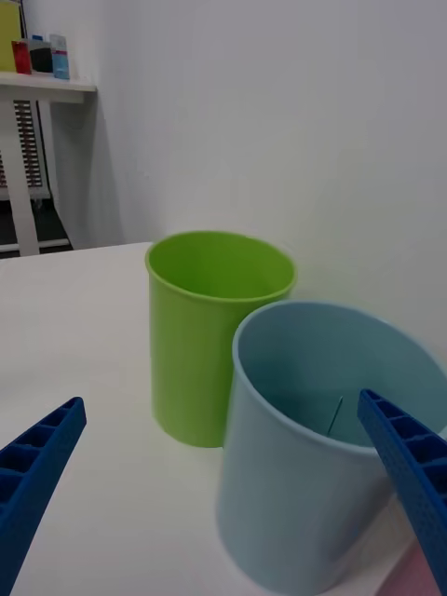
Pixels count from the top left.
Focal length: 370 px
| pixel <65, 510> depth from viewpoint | 37.4 cm |
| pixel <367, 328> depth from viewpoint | 33.4 cm |
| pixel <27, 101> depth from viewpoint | 283.1 cm |
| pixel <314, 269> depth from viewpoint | 49.6 cm |
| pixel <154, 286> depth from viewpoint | 36.2 cm |
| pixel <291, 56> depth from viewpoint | 46.4 cm |
